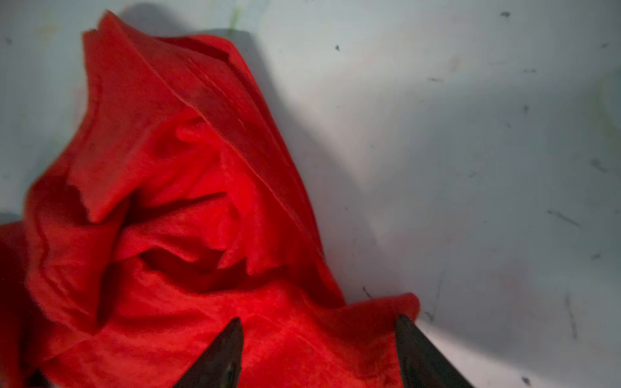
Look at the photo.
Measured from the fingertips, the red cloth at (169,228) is 99 mm away.
